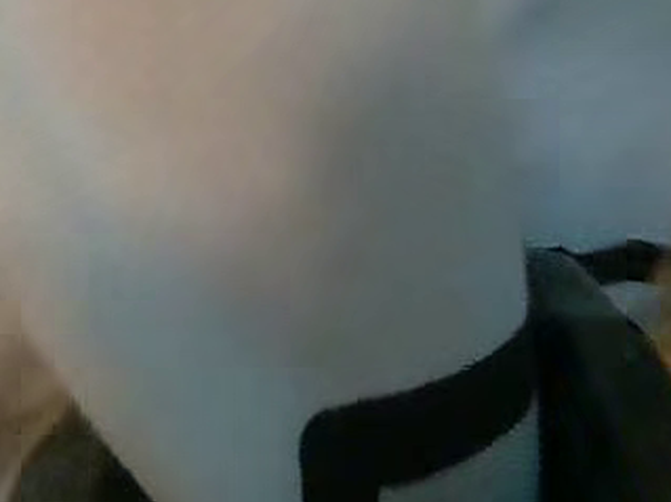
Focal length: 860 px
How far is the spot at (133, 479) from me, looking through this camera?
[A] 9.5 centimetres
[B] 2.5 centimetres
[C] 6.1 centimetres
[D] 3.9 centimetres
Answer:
C
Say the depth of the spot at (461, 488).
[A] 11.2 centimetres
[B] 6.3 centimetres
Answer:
B
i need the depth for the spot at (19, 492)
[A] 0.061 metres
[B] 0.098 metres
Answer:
A
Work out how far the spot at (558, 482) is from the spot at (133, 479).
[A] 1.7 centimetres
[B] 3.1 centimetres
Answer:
B
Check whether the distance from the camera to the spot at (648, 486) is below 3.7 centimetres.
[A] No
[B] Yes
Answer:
A
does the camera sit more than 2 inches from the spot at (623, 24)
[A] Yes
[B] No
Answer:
A
